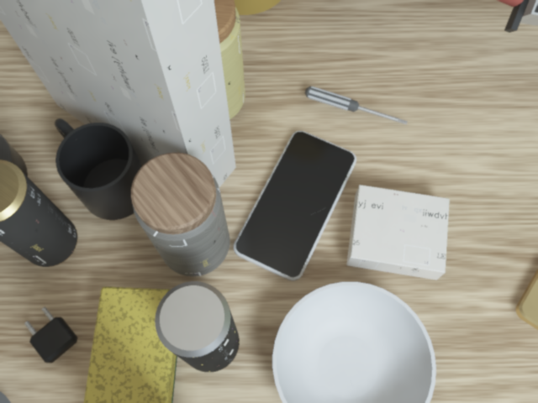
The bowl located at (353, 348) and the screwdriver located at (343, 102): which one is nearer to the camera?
The bowl
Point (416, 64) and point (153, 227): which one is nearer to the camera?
Point (153, 227)
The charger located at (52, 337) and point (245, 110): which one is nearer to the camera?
The charger located at (52, 337)
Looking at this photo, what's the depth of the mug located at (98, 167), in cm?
58.2 centimeters
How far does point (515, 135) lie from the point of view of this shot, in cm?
59.9 centimeters
